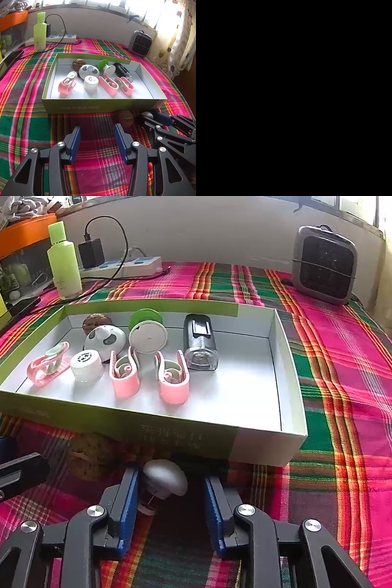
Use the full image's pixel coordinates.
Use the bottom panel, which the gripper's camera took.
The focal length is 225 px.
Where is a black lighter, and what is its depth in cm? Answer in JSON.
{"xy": [200, 341], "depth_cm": 17.1}
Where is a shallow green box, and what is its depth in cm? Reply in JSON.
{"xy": [198, 439], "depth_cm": 11.7}
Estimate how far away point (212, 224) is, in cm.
40.8
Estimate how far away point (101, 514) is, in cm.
7.5
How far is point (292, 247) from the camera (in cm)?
39.0
